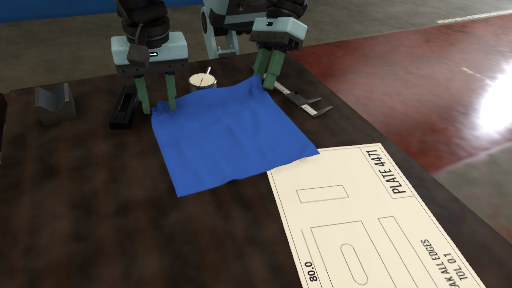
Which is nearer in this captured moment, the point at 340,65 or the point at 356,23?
the point at 340,65

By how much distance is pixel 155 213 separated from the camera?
438 mm

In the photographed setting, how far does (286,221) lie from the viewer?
0.439m

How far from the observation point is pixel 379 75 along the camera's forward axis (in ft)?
8.297

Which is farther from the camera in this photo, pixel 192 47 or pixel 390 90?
pixel 192 47

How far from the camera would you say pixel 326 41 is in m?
2.958

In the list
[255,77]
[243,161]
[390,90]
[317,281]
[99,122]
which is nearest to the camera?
[317,281]

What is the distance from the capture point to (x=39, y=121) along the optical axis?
22.39 inches

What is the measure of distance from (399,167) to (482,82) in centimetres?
255.0

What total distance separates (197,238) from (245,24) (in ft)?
2.992

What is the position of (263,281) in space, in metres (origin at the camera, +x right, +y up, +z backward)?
(0.008, -0.155, -0.375)

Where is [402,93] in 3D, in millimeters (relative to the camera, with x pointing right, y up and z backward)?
(1028, 354, -2344)

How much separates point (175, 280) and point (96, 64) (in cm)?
241.0

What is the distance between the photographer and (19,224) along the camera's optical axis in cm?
41.3

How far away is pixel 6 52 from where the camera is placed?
2469mm

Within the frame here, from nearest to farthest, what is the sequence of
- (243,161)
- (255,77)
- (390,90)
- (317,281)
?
(317,281), (243,161), (255,77), (390,90)

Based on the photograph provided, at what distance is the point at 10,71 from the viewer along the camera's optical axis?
2.269 meters

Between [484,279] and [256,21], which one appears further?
[256,21]

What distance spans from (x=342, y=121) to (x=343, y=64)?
216.4 centimetres

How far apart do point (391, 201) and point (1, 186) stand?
54.2cm

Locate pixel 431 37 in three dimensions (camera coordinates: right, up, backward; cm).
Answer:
(166.6, 101.1, -317.1)

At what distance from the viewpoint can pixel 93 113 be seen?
594mm

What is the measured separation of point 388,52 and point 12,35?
122.05 inches
